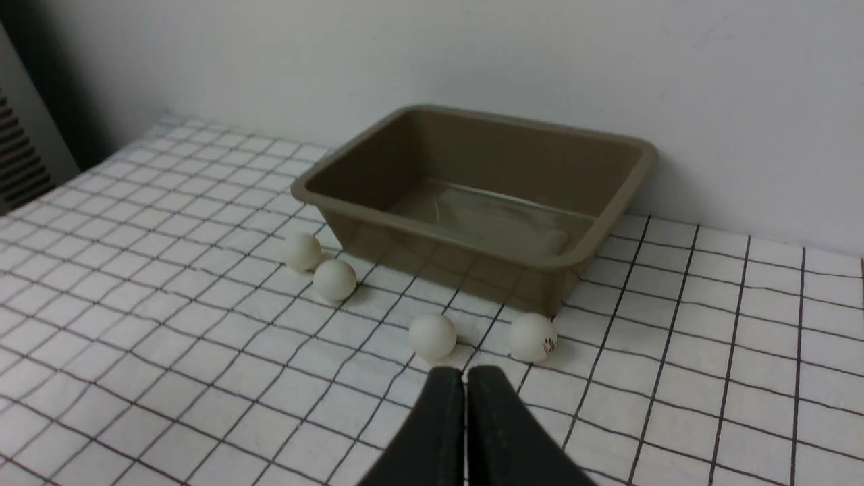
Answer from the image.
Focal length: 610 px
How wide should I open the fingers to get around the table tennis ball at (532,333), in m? 0.04 m
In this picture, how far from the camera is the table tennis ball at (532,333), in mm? 487 mm
